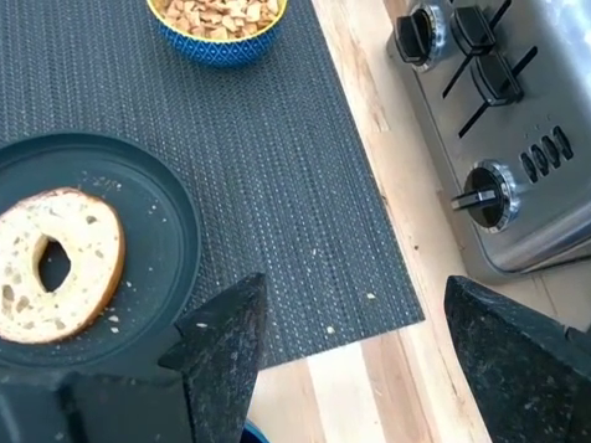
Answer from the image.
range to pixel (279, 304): 321 millimeters
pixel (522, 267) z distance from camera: 297 millimeters
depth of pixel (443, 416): 300 millimeters
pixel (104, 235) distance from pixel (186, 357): 262 millimeters
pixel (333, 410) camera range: 296 millimeters
